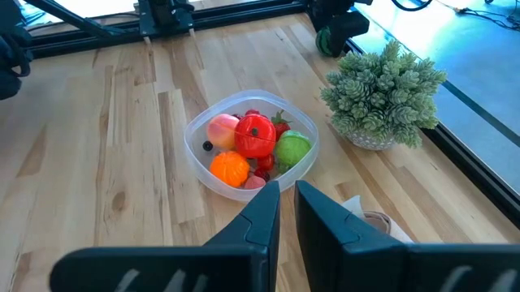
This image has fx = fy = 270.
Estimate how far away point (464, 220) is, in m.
0.353
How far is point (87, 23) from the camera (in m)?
0.609
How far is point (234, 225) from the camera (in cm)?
6.8
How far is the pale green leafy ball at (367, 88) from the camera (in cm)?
35.2
